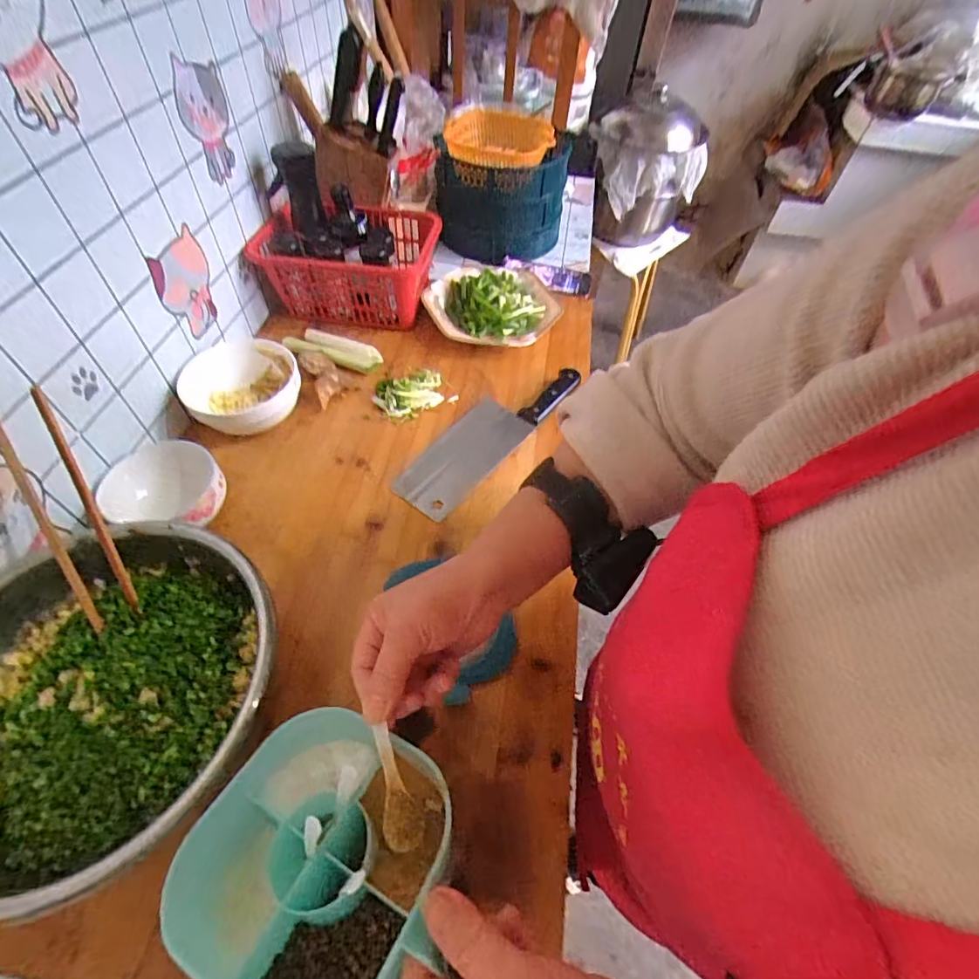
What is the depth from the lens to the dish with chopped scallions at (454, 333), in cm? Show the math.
Edge pixels: (421, 300), (561, 308)
Actual span across the line of sight ~ 21.6 cm
Apparent span = sqrt((561 - 421)**2 + (308 - 300)**2) = 140 px
Focal length ~ 490 px
Distance from the camera = focal length * actual span / apparent span = 490 * 21.6 / 140 = 75.6 cm
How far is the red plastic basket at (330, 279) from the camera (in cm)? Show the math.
Edge pixels: (242, 253), (430, 268)
Actual span across the line of sight ~ 28.2 cm
Apparent span = sqrt((430 - 242)**2 + (268 - 253)**2) = 189 px
Distance from the camera = focal length * actual span / apparent span = 490 * 28.2 / 189 = 73.1 cm
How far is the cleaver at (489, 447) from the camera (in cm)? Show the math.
Edge pixels: (421, 514), (568, 368)
Actual span across the line of sight ~ 25.7 cm
Apparent span = sqrt((568 - 421)**2 + (514 - 368)**2) = 207 px
Distance from the camera = focal length * actual span / apparent span = 490 * 25.7 / 207 = 60.8 cm
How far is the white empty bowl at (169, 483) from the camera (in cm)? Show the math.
Edge pixels: (97, 485), (227, 489)
Actual span across the line of sight ~ 13.6 cm
Apparent span = sqrt((227 - 97)**2 + (489 - 485)**2) = 130 px
Distance from the camera = focal length * actual span / apparent span = 490 * 13.6 / 130 = 51.3 cm
